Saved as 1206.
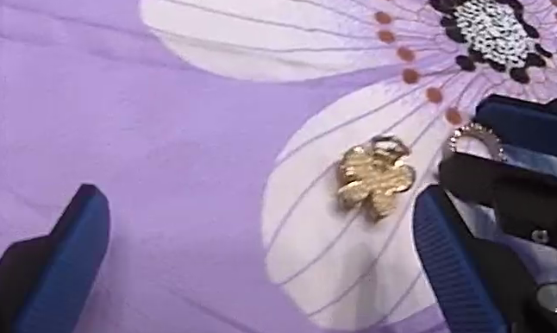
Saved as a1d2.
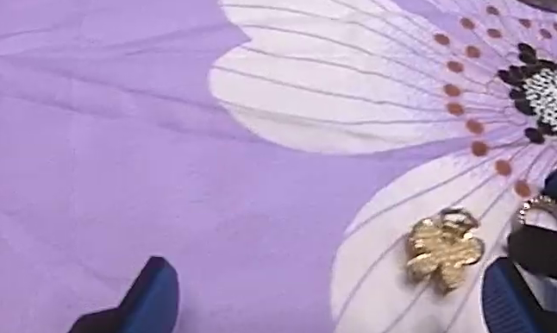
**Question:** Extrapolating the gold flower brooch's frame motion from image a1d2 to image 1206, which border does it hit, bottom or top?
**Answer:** top

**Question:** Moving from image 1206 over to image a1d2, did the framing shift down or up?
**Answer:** up

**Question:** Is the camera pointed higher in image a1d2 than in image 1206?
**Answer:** yes

